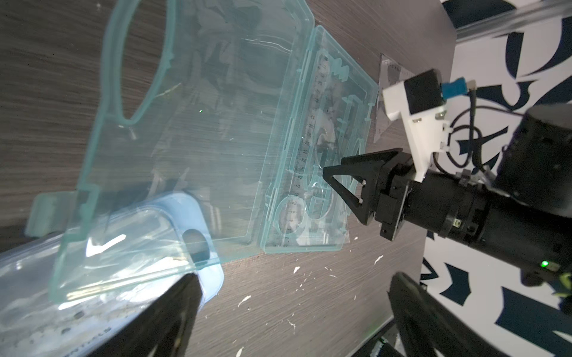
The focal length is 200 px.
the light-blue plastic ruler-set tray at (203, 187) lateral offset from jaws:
left 7.9cm
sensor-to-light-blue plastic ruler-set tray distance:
18.5cm
